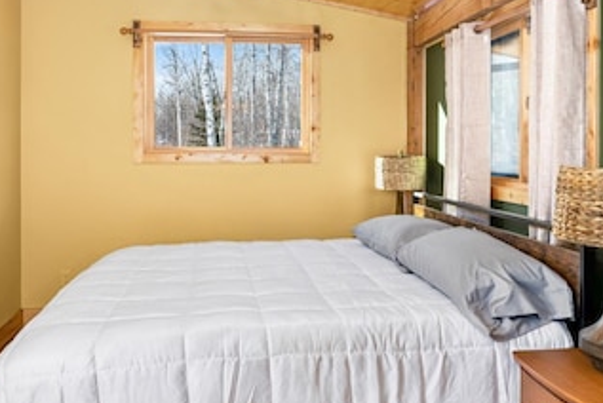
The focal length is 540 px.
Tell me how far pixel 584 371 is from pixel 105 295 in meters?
1.82

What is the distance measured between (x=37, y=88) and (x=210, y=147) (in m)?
1.38

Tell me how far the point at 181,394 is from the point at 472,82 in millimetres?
2384

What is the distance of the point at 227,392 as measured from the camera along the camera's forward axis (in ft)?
6.39

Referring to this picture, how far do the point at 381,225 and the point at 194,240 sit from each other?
1.70 metres

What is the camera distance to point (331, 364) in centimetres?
200

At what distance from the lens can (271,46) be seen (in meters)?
4.30

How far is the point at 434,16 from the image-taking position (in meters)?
3.76

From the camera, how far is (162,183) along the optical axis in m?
4.27

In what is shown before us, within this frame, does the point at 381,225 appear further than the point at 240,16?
No

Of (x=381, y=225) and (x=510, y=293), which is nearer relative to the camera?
(x=510, y=293)

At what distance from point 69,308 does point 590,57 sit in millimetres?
2345

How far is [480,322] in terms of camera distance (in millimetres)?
2099

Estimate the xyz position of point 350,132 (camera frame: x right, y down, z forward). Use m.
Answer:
(0.41, -0.58, 4.40)

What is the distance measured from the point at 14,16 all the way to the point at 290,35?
80.8 inches

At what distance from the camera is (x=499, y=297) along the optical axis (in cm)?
210

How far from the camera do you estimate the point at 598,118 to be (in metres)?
2.22

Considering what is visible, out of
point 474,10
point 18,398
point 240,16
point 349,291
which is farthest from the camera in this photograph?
point 240,16

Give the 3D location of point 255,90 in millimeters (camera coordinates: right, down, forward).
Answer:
(-368, -911, 4333)

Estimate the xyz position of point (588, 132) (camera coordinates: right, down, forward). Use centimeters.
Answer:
(121, -30, 226)

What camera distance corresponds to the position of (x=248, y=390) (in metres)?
1.96

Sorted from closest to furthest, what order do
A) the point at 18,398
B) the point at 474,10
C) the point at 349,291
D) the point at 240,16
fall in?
the point at 18,398, the point at 349,291, the point at 474,10, the point at 240,16

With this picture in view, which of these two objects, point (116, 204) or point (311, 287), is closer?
point (311, 287)
